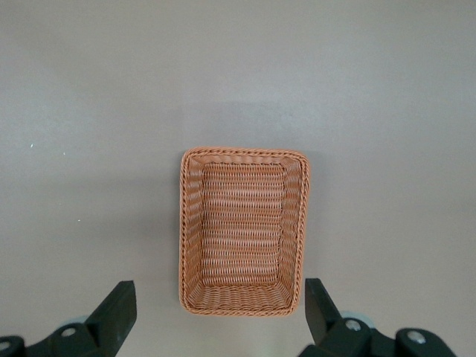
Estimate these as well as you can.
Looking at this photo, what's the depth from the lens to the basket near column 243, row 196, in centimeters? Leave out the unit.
60.0
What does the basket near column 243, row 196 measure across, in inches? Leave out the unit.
9.5
